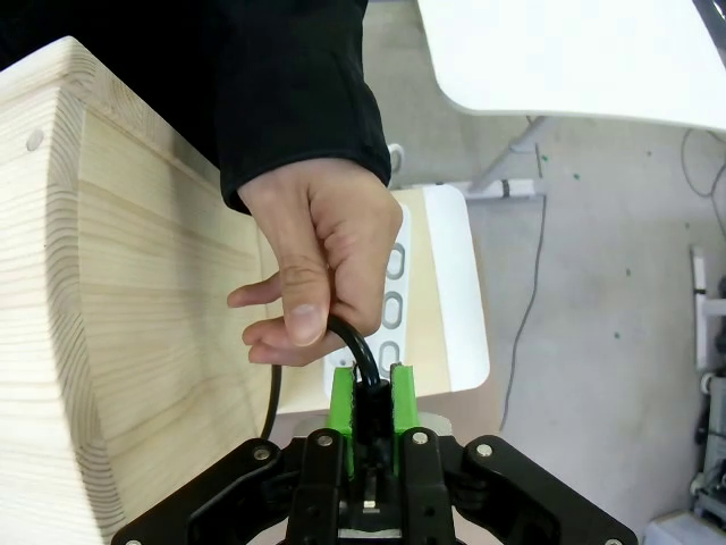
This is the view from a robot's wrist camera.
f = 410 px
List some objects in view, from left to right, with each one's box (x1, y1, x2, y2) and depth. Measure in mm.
white table: [261, 186, 490, 414]; 383 mm
white power strip: [323, 204, 412, 399]; 346 mm
white table: [419, 0, 726, 191]; 472 mm

